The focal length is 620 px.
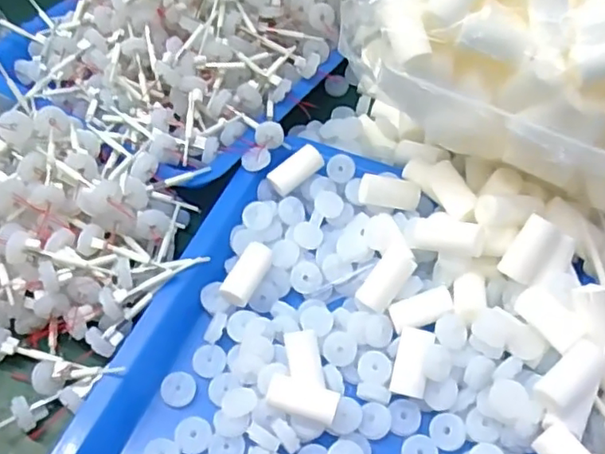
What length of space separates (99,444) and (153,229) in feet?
0.44

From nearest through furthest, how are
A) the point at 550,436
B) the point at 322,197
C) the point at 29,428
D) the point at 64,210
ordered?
the point at 550,436
the point at 29,428
the point at 64,210
the point at 322,197

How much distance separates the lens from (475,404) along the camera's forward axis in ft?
1.20

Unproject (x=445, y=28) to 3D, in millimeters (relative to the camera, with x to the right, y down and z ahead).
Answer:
(78, -108, 338)

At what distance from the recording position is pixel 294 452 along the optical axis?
0.35 metres

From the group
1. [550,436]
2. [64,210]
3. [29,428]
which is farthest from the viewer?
[64,210]

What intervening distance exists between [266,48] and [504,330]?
0.28 metres

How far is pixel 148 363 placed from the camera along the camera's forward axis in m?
0.38

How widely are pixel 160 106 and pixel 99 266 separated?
0.15m

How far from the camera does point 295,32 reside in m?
0.51

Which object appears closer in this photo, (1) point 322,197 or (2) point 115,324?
(2) point 115,324

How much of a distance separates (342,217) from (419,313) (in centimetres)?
9.5

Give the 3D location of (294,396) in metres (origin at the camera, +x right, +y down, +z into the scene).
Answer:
(-0.004, 0.095, 0.349)

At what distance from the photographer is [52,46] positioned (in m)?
0.51

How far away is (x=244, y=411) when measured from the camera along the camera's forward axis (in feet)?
1.20

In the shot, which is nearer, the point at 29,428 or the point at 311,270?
the point at 29,428

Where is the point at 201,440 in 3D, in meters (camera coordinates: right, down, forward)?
(-0.059, 0.124, 0.362)

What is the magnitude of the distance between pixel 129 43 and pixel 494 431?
0.37 metres

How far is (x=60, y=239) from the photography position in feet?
1.30

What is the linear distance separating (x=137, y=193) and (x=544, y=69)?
0.852 feet

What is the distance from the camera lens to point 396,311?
1.305ft

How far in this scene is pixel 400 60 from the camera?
34.3 cm

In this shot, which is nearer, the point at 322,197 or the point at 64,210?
the point at 64,210
